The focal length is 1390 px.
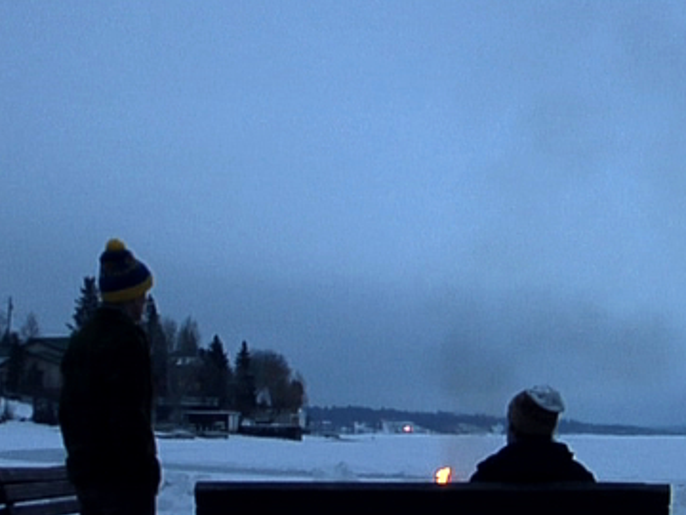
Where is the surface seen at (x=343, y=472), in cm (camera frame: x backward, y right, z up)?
(-2689, 3, -416)

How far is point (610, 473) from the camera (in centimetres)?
3341

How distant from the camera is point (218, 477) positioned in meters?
26.3

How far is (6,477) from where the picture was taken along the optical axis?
7.22 m

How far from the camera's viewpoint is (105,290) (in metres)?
6.34

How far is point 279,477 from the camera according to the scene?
89.9 ft

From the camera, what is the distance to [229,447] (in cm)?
5809

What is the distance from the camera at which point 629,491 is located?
567 centimetres

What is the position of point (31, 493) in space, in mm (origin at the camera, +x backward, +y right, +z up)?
(-7399, -1620, -1235)

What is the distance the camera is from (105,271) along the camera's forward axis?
6424mm

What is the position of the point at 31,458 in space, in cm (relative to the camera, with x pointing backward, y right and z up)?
(-4121, -902, -588)

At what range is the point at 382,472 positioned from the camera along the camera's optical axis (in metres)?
30.4
